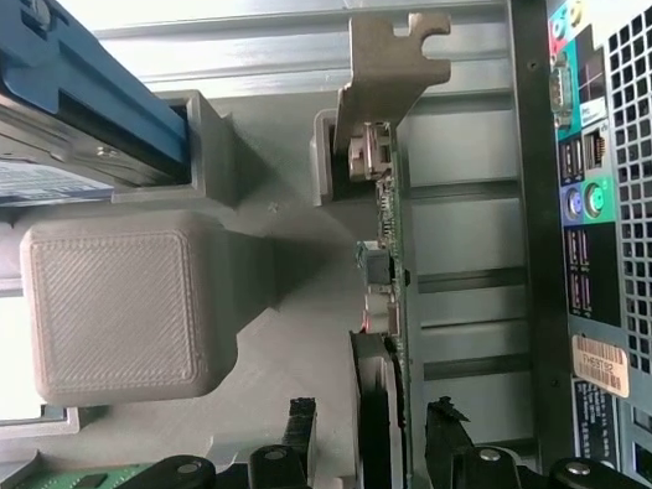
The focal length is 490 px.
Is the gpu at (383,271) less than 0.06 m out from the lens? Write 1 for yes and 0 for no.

0

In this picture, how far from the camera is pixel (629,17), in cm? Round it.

Estimated at 15 cm.

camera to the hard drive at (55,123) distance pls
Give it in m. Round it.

The camera is 0.10 m from the hard drive at (55,123).

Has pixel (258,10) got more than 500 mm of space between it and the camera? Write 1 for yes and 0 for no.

0

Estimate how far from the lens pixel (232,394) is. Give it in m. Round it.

It's about 0.21 m away.

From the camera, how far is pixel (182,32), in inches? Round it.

Its depth is about 9 in.

